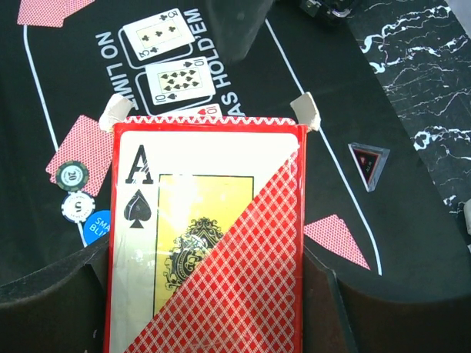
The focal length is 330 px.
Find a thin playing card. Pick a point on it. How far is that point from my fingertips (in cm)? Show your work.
Where the fingertips would meet: at (205, 230), depth ≈ 14.9 cm
Thin playing card: at (181, 82), depth ≈ 46.6 cm
Ahead = object depth − fingertip depth = 46.6 − 14.9 = 31.7 cm
Right of the fingertips ≈ -3.8 cm
Down from the fingertips ≈ -16.6 cm
Total distance = √(ahead² + right² + down²) = √(31.7² + (-3.8)² + (-16.6)²) = 36.0 cm
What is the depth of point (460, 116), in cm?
49.6
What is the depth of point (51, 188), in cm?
41.2
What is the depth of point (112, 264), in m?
0.110
